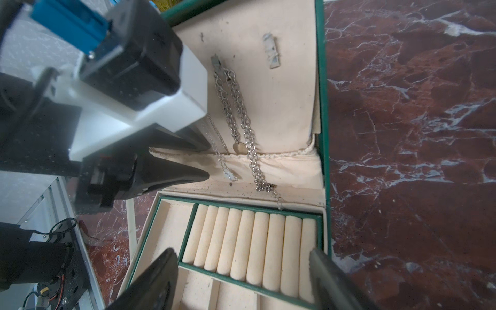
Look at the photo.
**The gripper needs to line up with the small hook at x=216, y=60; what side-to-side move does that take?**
0.022 metres left.

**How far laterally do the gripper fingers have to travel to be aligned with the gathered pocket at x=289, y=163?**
0.044 metres right.

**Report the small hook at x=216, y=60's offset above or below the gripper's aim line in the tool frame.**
0.090 metres up.

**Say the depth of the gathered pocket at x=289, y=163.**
0.166 metres.

